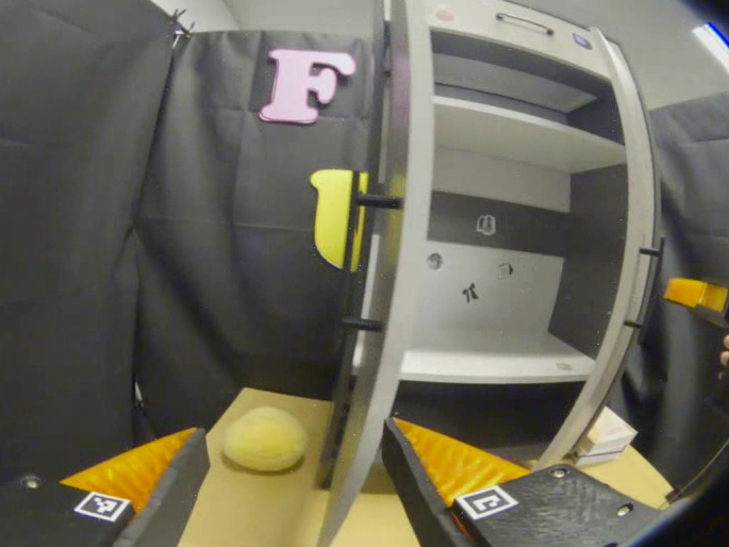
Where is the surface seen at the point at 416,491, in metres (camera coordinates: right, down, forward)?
(0.023, 0.082, 0.092)

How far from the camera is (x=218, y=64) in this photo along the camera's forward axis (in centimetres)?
87.4

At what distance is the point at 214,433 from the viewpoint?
0.76 meters

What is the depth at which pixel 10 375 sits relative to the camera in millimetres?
399

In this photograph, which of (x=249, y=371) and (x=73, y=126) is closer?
(x=73, y=126)

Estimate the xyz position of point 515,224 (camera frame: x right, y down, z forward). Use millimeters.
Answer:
(367, -126, 752)

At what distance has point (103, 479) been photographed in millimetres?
68

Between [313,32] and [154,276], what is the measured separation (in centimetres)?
112.3

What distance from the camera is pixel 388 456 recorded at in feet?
0.44

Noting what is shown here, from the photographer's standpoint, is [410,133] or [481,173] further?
[481,173]

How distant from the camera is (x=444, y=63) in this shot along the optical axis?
0.58 metres

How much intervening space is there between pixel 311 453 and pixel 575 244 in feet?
2.90

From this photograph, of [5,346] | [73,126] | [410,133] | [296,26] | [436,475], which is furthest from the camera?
[296,26]

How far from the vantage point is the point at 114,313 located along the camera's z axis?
767 millimetres

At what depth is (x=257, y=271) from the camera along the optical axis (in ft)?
3.17

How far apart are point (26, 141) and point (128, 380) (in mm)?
844

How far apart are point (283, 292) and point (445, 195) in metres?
0.56

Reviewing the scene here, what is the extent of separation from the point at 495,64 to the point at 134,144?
988mm

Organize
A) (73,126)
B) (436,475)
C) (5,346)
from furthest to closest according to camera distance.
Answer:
1. (73,126)
2. (5,346)
3. (436,475)

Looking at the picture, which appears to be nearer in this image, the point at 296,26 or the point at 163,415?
the point at 163,415

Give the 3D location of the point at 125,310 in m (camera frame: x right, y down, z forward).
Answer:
(-0.698, 0.134, 0.820)

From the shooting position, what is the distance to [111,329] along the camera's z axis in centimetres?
75.3

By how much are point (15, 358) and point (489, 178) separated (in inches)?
46.56
